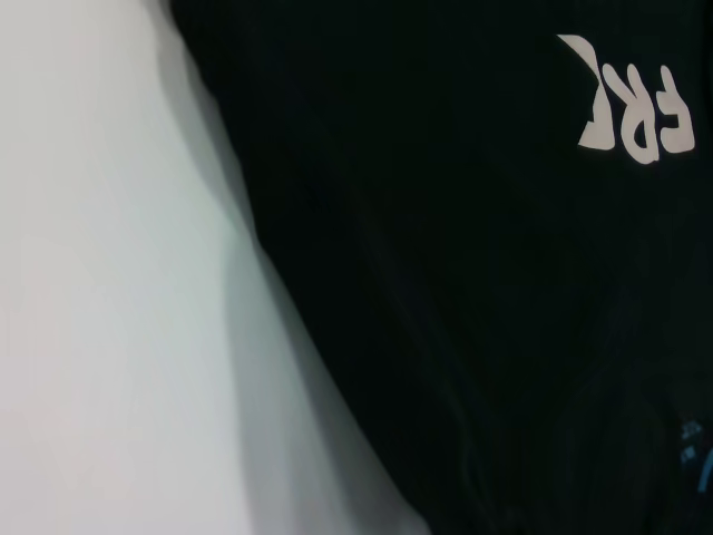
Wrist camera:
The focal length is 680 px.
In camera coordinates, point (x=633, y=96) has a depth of 329 mm.
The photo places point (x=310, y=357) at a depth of 207 mm.
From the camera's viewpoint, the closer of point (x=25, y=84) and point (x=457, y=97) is point (x=25, y=84).
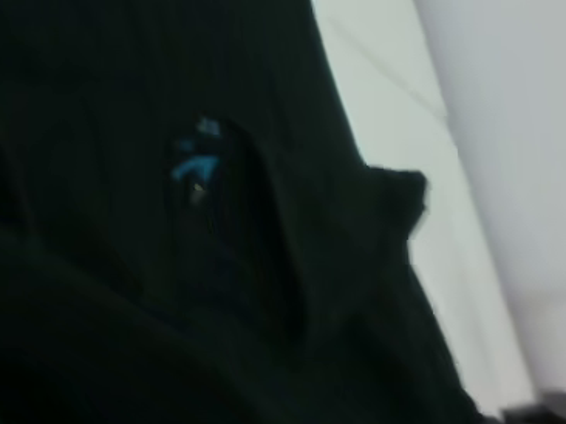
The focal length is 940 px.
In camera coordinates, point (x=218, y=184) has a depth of 384 mm.
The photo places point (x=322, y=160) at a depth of 503 mm.
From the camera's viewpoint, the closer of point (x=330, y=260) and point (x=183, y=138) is point (x=183, y=138).
